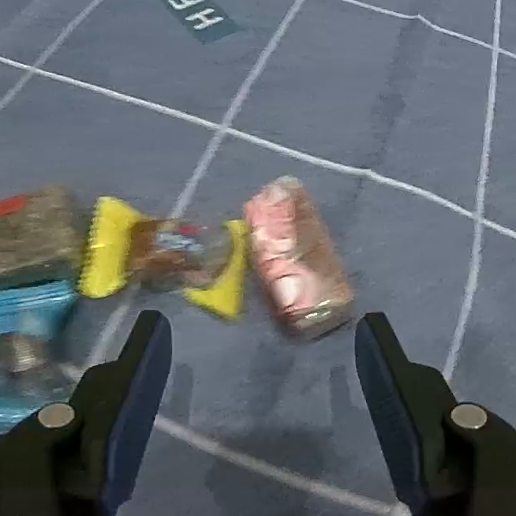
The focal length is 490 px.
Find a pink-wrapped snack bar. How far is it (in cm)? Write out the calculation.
Location: (298, 266)
Edge pixels: (259, 275), (330, 242)
Size in pixels = sqrt((330 - 259)**2 + (275 - 242)**2) = 78 px
Real size ~ 2.6 cm
Depth = focal length * real size / size in pixels = 490 * 2.6 / 78 = 16.3 cm
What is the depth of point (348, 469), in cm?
14.5
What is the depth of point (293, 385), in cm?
16.3
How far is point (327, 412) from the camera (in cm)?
15.7
